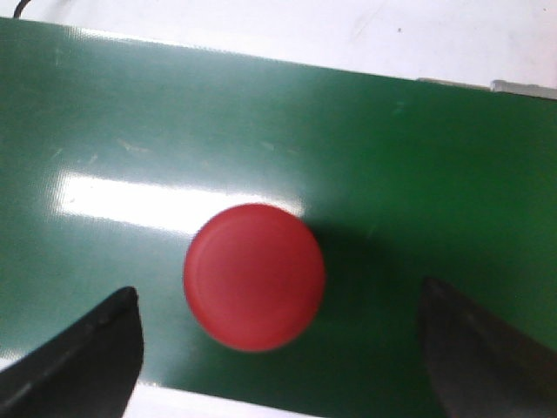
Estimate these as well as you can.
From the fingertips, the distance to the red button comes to 1.5 centimetres.
